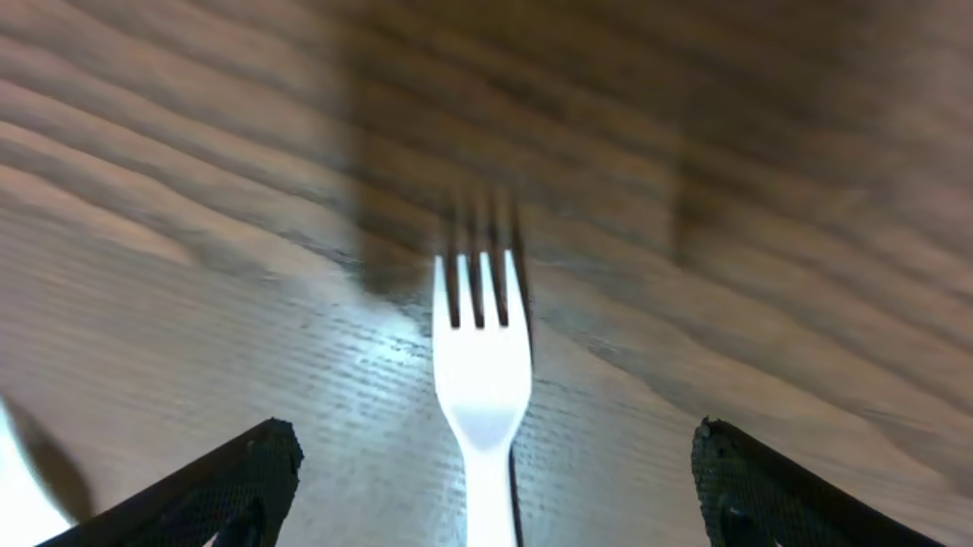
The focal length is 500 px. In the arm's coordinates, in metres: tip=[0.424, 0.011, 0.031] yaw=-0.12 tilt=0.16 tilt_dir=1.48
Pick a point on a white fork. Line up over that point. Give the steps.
White fork: pixel (481, 356)
Going straight down, the gripper lands at: (487, 365)
Offset right in the picture ≈ -0.002 m
Offset up in the picture ≈ 0.003 m
Picture right, in the arm's axes = (cos(yaw), sin(yaw)) = (cos(-0.12), sin(-0.12)) = (0.993, -0.120)
Picture up, in the arm's axes = (-sin(yaw), cos(yaw)) = (0.120, 0.993)
Move = offset right * picture right + offset up * picture up = -0.002 * (0.993, -0.120) + 0.003 * (0.120, 0.993) = (-0.002, 0.003) m
Goal = tip + move = (0.424, 0.011) + (-0.002, 0.003) = (0.422, 0.014) m
Length of the move = sqrt((-0.002)^2 + 0.003^2) = 0.004 m
Already lined up (within 0.02 m)? 0.004 < 0.02, so yes
